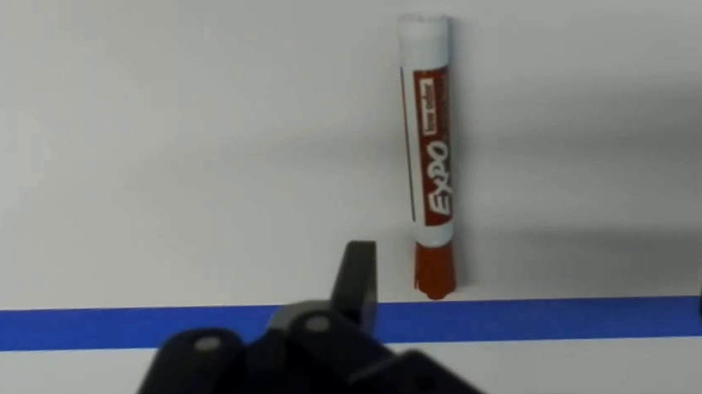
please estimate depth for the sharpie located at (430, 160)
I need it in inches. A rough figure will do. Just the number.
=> 10
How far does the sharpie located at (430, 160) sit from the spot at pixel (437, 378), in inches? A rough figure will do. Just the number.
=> 6
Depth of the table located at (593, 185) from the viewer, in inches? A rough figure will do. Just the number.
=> 10
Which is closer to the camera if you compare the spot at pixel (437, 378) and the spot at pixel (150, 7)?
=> spot at pixel (437, 378)
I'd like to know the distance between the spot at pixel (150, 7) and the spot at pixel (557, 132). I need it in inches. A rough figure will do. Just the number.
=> 6
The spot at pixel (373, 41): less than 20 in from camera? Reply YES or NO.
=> YES.
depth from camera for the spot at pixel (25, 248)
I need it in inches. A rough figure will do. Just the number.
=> 11
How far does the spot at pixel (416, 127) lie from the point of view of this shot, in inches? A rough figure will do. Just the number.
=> 9
